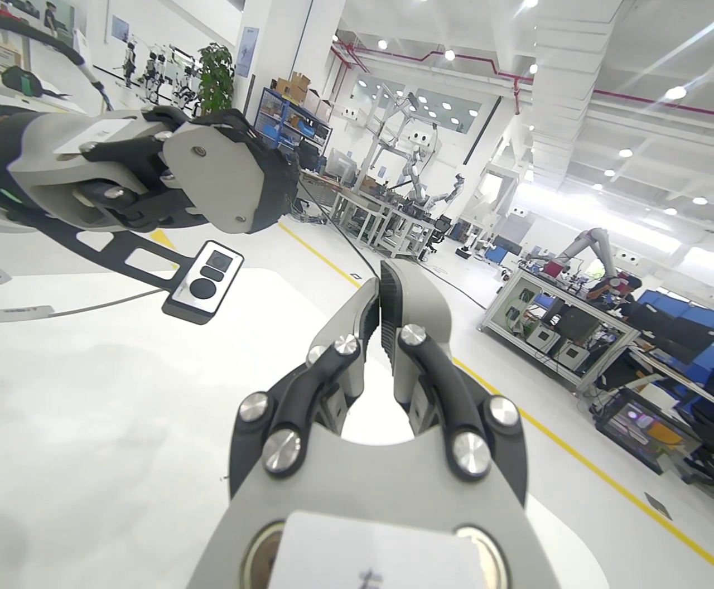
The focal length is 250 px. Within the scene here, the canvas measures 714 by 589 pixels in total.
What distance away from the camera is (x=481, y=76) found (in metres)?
5.184

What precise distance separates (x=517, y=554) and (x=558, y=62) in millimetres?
5382

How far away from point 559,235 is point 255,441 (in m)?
6.888

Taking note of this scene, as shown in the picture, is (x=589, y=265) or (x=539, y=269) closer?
(x=539, y=269)

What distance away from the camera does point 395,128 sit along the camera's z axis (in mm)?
4677

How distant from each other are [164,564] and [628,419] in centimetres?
322.7

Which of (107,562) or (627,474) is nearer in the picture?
(107,562)

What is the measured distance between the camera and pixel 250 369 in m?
0.455

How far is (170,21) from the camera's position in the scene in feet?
15.010

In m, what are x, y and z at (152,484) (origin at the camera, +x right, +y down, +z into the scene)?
(-0.251, 0.232, 0.274)

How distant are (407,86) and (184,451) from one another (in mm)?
7620

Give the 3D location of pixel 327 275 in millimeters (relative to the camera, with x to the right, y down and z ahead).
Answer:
(-548, 4, 2670)

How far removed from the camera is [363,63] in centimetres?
620.4

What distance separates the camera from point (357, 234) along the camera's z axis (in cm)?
456.4

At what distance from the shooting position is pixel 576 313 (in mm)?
2932

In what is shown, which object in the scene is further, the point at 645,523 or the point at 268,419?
the point at 645,523

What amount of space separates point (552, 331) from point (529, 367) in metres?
0.485

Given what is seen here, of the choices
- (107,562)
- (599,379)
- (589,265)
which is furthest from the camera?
(589,265)

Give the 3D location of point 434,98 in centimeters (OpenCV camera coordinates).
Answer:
(134.3, -426.3, 597.0)

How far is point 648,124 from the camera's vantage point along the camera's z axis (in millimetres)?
3930

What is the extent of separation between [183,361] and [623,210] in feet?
24.330

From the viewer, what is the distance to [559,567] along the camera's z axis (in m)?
0.383

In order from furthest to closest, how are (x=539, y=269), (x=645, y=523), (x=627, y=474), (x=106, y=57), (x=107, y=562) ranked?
(x=106, y=57)
(x=539, y=269)
(x=627, y=474)
(x=645, y=523)
(x=107, y=562)
